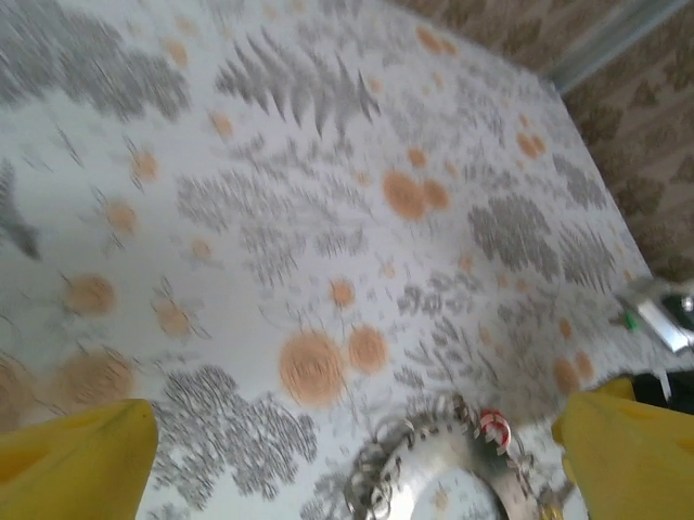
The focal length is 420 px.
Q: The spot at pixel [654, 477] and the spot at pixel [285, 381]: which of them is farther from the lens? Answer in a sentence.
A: The spot at pixel [285, 381] is deeper.
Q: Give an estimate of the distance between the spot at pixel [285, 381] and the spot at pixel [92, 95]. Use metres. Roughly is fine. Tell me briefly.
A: Roughly 0.19 m.
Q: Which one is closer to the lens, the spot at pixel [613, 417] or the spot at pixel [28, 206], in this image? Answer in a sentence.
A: The spot at pixel [613, 417] sits closer.
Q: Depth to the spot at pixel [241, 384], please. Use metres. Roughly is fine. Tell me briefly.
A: Maybe 0.21 m.
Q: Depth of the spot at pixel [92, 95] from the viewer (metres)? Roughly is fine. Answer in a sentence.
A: That's 0.23 m.
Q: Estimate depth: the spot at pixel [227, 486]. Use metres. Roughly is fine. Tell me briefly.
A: Approximately 0.19 m.
